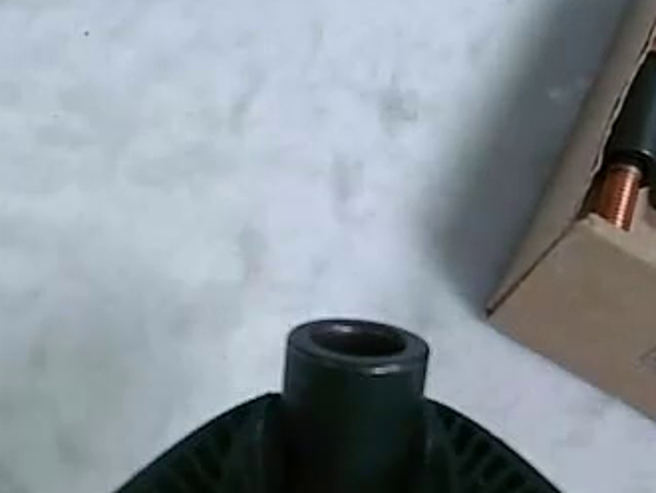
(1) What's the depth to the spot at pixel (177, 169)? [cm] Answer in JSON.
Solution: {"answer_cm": 23.3}
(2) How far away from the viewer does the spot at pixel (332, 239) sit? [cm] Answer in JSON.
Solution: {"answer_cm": 23.0}
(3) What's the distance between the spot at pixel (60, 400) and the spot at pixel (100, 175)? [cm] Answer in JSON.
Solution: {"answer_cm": 5.9}
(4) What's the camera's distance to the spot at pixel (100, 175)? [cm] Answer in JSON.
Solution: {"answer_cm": 22.9}
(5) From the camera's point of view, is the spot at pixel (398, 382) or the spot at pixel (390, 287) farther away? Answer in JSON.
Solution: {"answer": "spot at pixel (390, 287)"}
